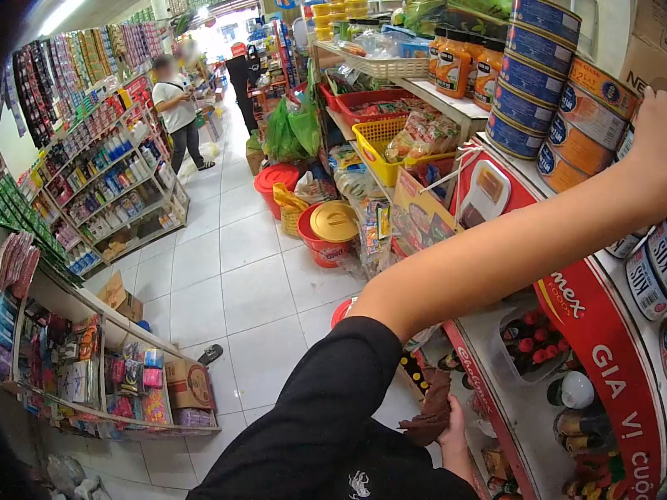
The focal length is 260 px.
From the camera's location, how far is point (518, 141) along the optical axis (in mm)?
229

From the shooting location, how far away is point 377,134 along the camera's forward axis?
2.877 ft

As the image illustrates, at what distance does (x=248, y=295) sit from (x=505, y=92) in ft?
5.58

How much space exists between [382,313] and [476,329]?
1.407 feet

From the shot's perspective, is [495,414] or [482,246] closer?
[482,246]

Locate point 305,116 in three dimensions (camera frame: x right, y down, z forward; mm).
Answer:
(-161, -699, 1223)

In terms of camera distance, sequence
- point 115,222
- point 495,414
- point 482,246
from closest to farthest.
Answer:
point 482,246
point 495,414
point 115,222

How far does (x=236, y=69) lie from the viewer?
1.99m

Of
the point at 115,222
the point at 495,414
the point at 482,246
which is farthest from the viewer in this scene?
the point at 115,222

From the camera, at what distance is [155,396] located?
0.85 m

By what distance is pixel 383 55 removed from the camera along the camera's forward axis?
0.39 meters

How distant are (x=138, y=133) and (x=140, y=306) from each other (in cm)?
138.9

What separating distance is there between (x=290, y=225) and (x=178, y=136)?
1784 millimetres

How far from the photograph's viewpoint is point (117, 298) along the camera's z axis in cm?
127.0

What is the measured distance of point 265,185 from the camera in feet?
5.71

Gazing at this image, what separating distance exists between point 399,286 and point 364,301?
3.3 centimetres

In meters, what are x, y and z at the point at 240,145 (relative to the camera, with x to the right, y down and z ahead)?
(-1.212, -1.331, 2.973)

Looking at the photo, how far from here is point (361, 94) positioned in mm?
1055

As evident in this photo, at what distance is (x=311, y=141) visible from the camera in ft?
4.49

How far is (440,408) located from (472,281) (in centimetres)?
39.2

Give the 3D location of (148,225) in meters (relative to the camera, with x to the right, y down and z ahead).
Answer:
(-1.788, -0.235, 2.011)

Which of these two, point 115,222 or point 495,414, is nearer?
point 495,414
